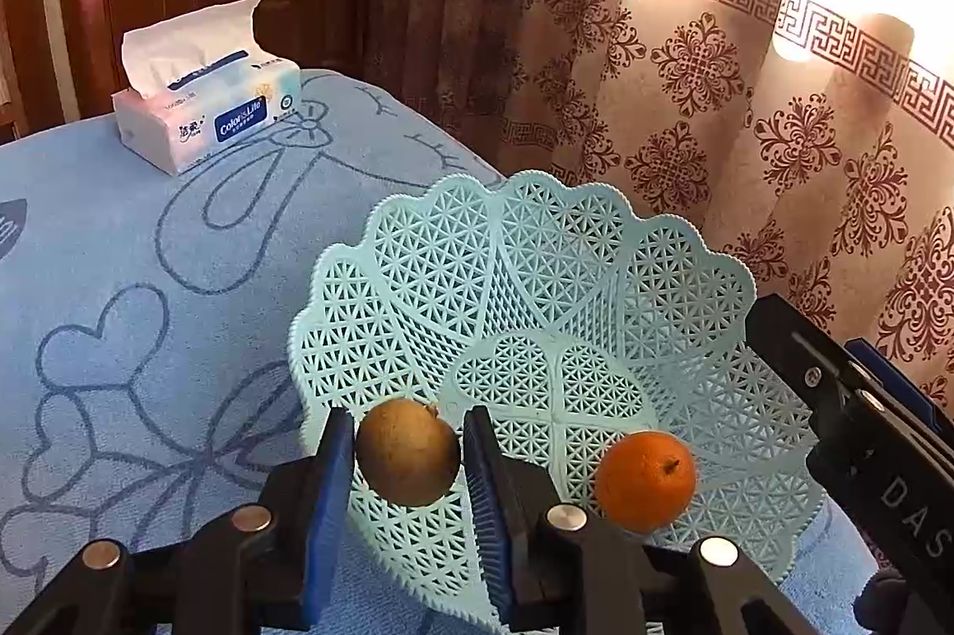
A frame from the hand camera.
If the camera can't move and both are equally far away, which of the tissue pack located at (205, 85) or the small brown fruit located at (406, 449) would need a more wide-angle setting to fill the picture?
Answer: the tissue pack
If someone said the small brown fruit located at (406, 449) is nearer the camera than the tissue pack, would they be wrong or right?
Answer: right
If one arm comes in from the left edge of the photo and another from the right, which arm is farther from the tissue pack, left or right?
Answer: right
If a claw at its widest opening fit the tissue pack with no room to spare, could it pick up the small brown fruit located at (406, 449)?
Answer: yes
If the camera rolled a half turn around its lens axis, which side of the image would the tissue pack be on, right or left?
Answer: right
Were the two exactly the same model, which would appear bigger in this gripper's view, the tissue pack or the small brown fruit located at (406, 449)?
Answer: the small brown fruit
